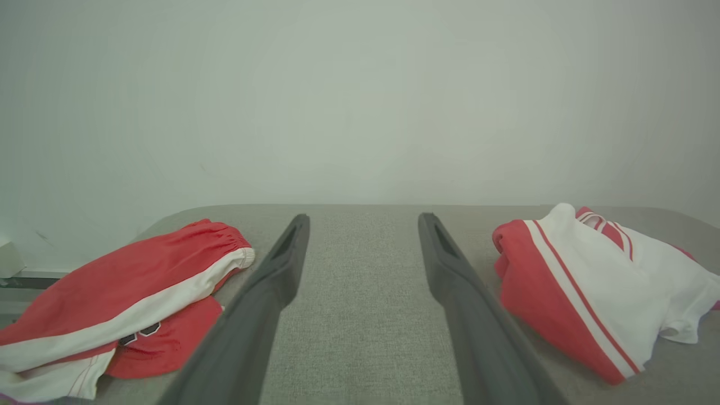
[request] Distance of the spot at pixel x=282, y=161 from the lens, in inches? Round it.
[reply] 24 in
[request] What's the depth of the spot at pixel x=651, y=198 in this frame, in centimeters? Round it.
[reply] 70 cm
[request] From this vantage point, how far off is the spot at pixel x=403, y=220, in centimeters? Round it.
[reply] 43 cm
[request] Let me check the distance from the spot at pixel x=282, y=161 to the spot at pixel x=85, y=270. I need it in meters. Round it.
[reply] 0.40 m
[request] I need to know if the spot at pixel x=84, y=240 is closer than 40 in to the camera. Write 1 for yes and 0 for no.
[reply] 1
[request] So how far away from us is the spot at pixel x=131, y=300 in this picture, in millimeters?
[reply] 235 mm
